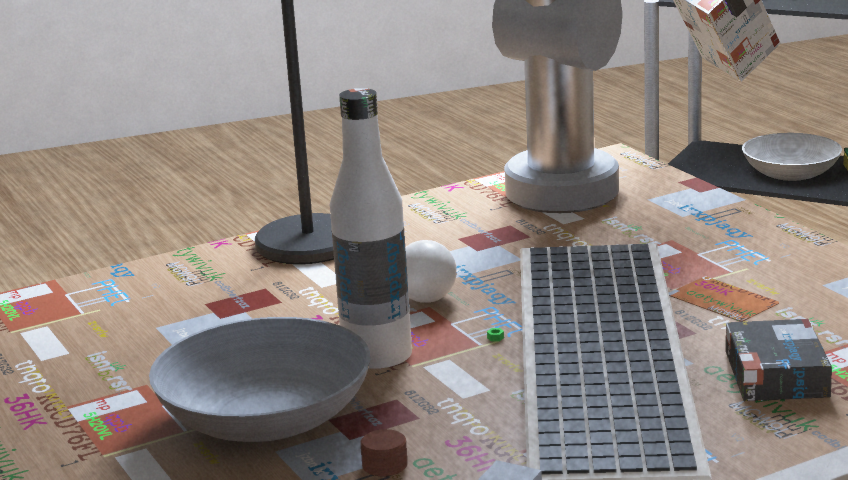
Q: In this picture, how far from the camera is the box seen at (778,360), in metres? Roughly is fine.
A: 1.3 meters
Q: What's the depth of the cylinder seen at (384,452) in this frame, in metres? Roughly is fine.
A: 1.2 meters
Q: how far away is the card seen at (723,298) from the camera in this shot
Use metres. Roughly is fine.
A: 1.5 meters
